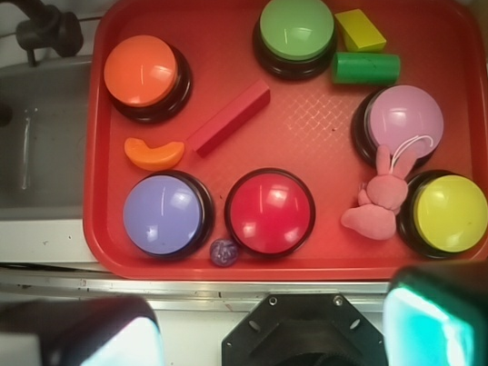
Prompt: How distant is the block at (362, 38) from the green button at (295, 18)?
Response: 0.069 m.

Prompt: Tell me the distance from the camera to the block at (362, 38).
Response: 0.289 m.

Prompt: Check whether the width of the block at (362, 38) is under 0.05 m. (yes/no)
Response: Yes.

Prompt: what is distance of the green button at (295, 18) to the camera
Response: 0.277 m.

